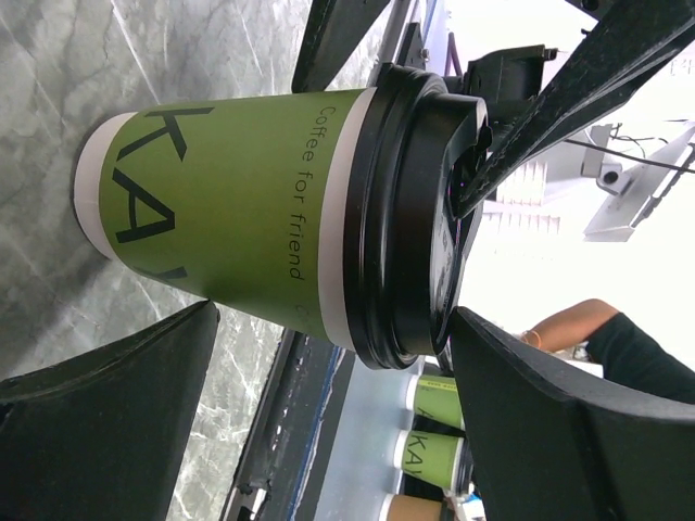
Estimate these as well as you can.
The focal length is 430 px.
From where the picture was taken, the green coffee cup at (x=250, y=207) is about 111 mm away.
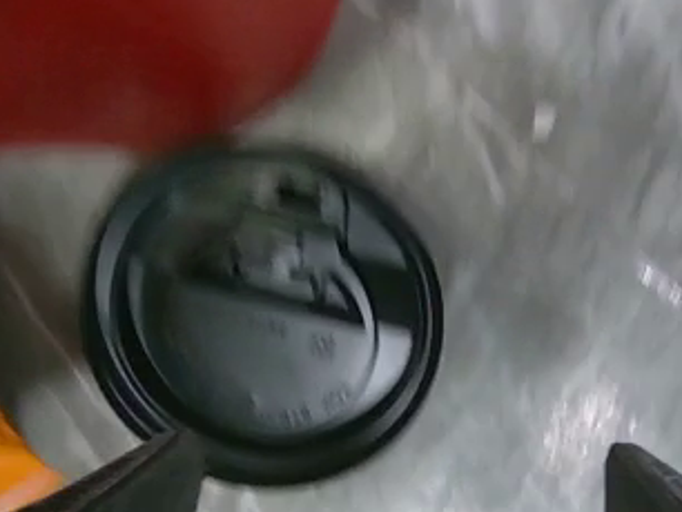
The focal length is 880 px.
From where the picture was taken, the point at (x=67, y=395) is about 257 mm away.
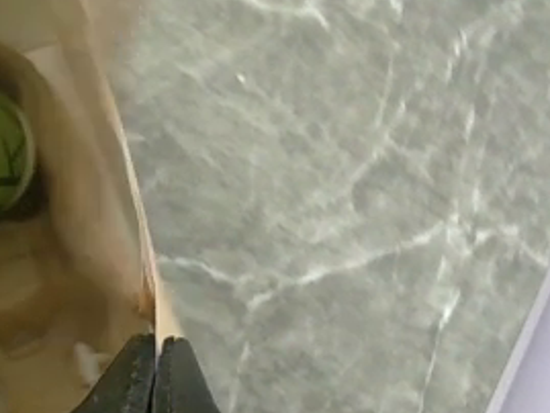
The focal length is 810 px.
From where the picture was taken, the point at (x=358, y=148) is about 542 mm away.
